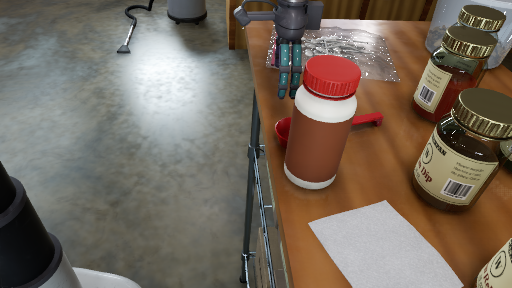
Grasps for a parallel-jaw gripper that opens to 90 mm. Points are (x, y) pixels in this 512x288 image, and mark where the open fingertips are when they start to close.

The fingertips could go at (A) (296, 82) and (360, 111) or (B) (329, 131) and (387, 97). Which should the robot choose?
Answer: A

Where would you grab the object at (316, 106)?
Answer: [[287, 88], [366, 105]]

